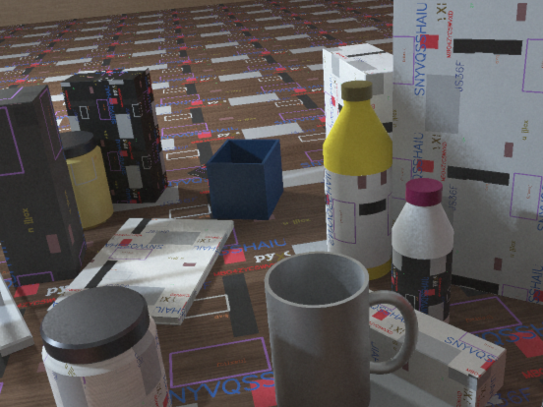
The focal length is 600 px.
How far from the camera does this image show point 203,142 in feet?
3.555

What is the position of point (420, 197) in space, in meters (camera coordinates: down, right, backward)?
(-0.005, 0.122, -0.493)

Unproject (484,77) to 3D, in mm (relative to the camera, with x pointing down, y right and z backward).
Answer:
(-108, 181, -514)

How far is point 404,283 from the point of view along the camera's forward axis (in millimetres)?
523

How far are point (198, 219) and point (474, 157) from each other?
36.6 centimetres

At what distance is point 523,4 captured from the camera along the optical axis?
47.6 cm

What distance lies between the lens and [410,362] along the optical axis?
1.579 feet

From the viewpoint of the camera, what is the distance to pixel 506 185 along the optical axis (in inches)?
21.34

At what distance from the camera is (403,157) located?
1.913 ft

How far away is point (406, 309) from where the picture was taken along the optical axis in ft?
1.450

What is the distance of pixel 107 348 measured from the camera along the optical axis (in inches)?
14.13

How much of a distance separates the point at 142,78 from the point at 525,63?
499 millimetres

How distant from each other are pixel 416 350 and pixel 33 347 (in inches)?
13.99

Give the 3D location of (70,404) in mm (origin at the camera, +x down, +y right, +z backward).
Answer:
(124, -124, -373)

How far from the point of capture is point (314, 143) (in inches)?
40.64
